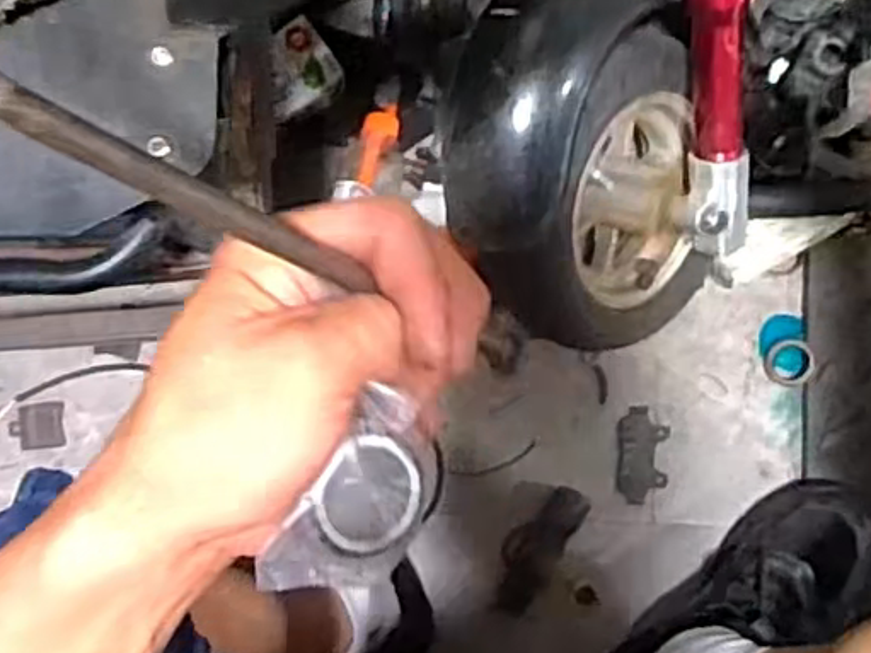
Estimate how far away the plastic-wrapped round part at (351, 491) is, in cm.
33.7
